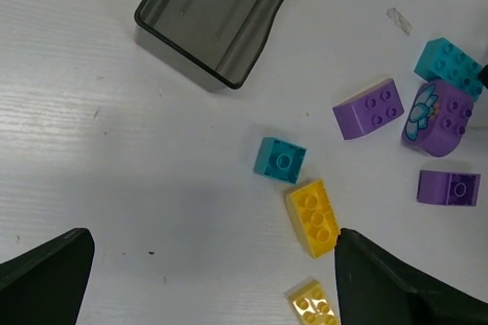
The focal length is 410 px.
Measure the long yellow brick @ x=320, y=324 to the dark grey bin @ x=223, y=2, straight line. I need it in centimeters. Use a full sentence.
The segment joining the long yellow brick @ x=320, y=324 and the dark grey bin @ x=223, y=2 has a length of 29 centimetres.
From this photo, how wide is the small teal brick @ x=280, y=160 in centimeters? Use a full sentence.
The width across the small teal brick @ x=280, y=160 works out to 4 centimetres.
